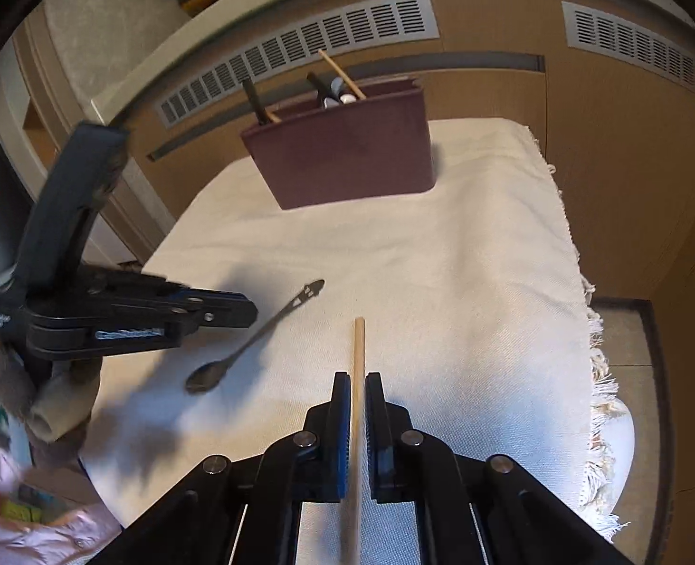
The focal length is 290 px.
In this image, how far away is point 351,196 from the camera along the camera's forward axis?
296mm

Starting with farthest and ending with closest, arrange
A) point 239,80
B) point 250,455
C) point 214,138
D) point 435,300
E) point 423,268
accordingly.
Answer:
point 214,138 → point 239,80 → point 423,268 → point 435,300 → point 250,455

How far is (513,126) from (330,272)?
340 mm

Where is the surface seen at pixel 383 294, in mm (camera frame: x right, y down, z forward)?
(25, 8, 203)

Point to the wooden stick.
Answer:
(357, 410)

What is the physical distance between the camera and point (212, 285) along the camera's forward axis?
27.9 centimetres

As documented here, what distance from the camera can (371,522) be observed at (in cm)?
10.9

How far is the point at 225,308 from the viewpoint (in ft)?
0.556

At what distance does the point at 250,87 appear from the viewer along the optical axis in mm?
263

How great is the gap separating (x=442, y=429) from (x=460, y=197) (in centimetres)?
20.0

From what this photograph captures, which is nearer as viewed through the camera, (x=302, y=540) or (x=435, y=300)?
(x=302, y=540)

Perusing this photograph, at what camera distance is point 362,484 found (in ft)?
0.402

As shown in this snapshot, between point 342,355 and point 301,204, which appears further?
point 301,204

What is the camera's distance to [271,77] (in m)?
0.402

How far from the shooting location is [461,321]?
6.59 inches

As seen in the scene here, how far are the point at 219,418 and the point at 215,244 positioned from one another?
22.5 centimetres

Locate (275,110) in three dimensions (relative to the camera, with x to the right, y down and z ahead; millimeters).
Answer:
(-87, -207, 300)

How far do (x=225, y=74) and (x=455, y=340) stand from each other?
1.857 feet
